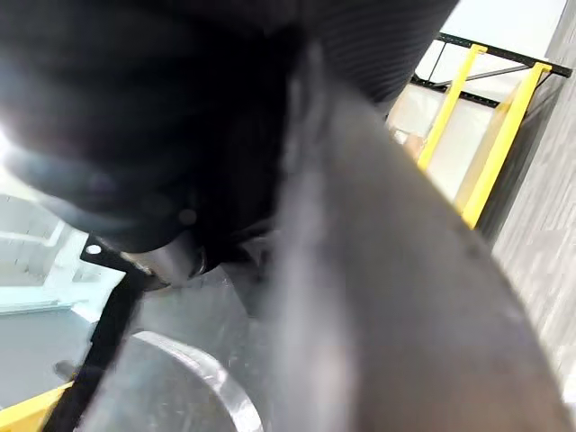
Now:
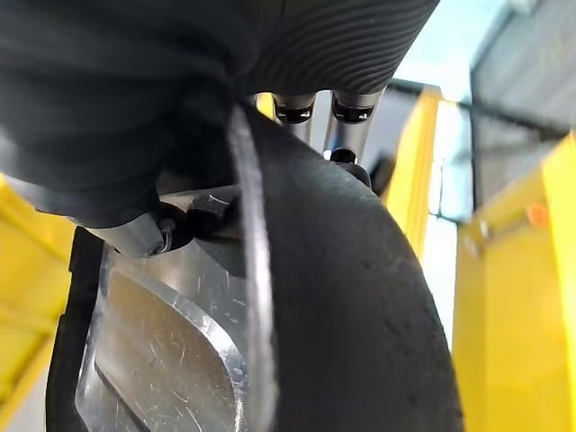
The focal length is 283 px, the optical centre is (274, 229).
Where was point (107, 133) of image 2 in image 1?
on the gripper
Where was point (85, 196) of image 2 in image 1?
on the gripper
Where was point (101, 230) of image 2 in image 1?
on the gripper
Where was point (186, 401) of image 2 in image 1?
out of view
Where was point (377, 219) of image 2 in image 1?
on the gripper
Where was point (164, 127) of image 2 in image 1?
on the gripper
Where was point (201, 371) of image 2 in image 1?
out of view
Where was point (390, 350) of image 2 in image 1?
on the gripper
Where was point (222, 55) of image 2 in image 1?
on the gripper
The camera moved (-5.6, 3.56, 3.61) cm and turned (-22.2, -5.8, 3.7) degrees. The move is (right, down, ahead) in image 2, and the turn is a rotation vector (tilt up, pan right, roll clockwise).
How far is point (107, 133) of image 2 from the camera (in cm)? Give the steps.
Match in image 1: it moves with the camera, so can't triangulate
Estimated depth ≈ 5.5 cm
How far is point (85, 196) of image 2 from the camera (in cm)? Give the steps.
Match in image 1: it moves with the camera, so can't triangulate
Estimated depth ≈ 6.8 cm
